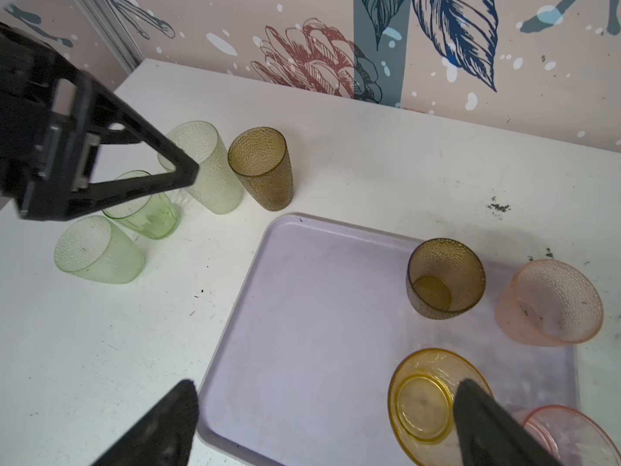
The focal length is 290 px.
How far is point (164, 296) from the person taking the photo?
16.47 inches

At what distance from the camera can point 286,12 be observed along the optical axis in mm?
479

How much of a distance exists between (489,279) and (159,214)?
439mm

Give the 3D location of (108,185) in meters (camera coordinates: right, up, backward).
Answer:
(-0.112, 0.025, -0.170)

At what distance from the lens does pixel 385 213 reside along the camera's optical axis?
1.367ft

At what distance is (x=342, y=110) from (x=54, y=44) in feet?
1.913

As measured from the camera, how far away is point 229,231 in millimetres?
447

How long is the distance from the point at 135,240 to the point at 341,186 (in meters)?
0.324

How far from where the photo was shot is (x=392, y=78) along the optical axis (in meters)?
0.485

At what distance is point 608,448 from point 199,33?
0.784 meters

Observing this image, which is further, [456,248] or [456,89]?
[456,89]

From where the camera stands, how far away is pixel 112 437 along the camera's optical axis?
35.2 cm

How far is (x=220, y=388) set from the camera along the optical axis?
352mm

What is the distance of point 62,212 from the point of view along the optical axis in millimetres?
152

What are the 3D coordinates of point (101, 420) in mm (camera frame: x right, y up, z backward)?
(-242, -204, -361)

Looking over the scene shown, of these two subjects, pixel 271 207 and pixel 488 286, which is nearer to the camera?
pixel 488 286

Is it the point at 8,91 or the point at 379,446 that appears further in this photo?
the point at 379,446
